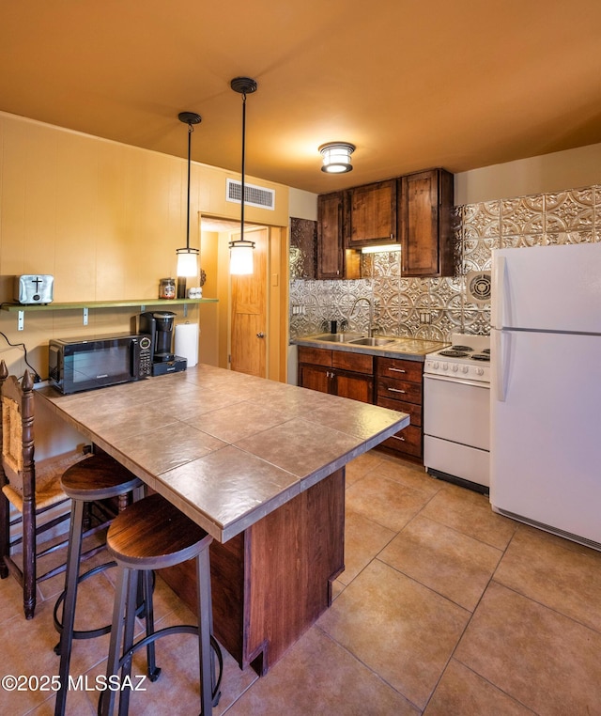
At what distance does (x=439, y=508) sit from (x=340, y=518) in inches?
46.9

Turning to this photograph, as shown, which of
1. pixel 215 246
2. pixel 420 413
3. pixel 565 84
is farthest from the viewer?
pixel 215 246

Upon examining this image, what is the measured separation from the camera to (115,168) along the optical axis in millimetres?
2656

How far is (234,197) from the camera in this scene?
337 cm

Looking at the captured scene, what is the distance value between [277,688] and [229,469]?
2.94 feet

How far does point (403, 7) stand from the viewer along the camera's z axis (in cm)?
141

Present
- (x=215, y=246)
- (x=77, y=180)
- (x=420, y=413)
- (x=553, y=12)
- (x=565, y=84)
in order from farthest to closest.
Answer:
(x=215, y=246)
(x=420, y=413)
(x=77, y=180)
(x=565, y=84)
(x=553, y=12)

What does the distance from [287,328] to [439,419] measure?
169cm

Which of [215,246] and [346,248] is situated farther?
[215,246]

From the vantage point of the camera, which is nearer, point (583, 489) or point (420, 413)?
point (583, 489)

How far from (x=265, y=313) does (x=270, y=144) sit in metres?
1.83

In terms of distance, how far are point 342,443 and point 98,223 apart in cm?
222

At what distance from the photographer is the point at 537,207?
3.03m

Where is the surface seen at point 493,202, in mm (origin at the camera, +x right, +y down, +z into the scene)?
(1569, -1264, 3242)

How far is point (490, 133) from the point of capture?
253 cm

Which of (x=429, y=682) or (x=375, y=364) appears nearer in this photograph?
(x=429, y=682)

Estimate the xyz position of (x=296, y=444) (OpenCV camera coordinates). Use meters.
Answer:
(-0.02, 0.32, 1.48)

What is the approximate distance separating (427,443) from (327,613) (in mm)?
1676

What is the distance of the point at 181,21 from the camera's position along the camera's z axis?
1481 mm

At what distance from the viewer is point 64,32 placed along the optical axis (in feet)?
5.08

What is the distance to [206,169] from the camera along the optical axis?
3.15m

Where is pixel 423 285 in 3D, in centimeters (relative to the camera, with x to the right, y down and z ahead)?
(116, -68, 374)

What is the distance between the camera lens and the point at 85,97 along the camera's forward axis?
2049mm
